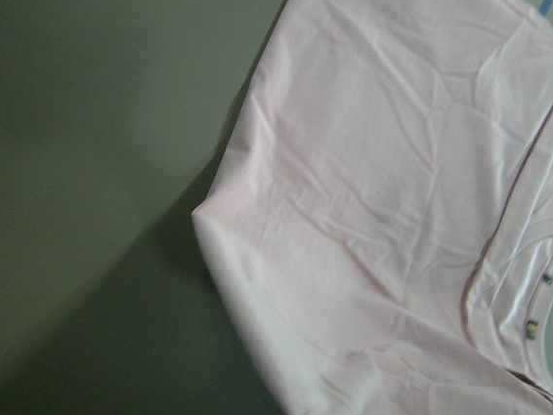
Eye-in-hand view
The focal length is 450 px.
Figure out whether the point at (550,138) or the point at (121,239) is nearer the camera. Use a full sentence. The nearer to the camera, of the point at (121,239) and the point at (550,138), is the point at (121,239).
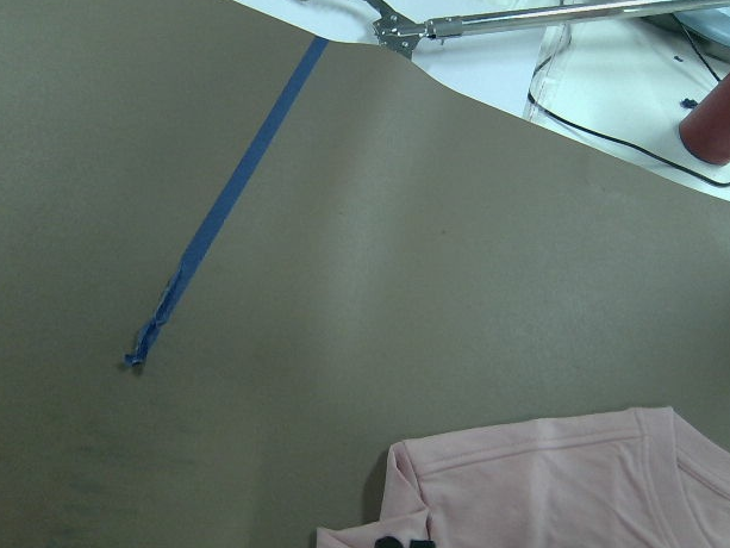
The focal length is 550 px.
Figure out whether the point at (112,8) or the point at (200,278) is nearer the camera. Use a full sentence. The nearer to the camera, of the point at (200,278) and the point at (112,8), is the point at (200,278).
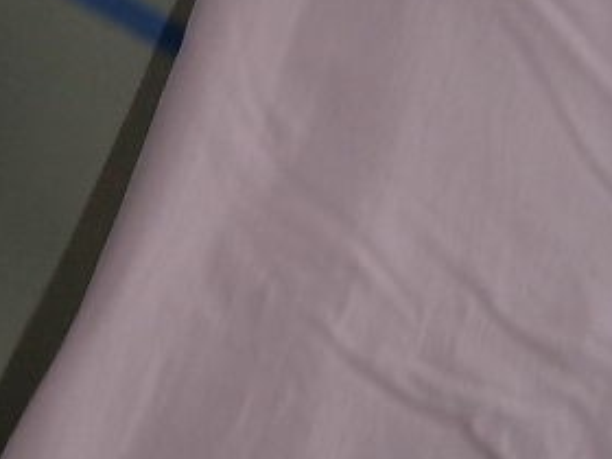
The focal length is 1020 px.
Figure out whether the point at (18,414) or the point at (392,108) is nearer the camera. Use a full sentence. The nearer to the camera, of the point at (392,108) and the point at (18,414), is the point at (18,414).
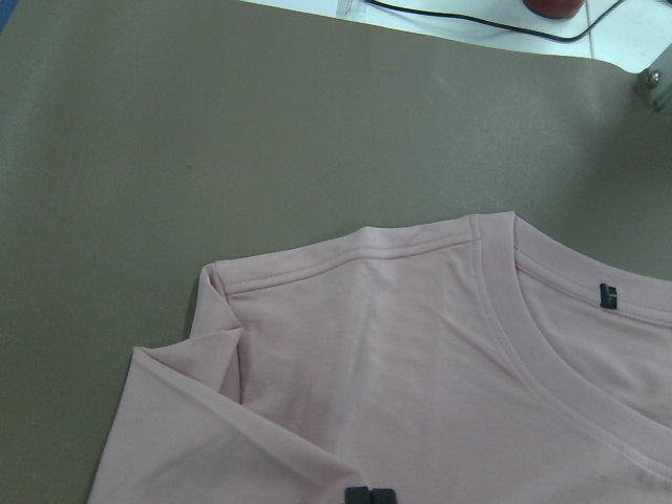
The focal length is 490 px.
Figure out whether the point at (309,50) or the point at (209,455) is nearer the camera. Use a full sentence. The nearer to the camera, of the point at (209,455) and the point at (309,50), is the point at (209,455).
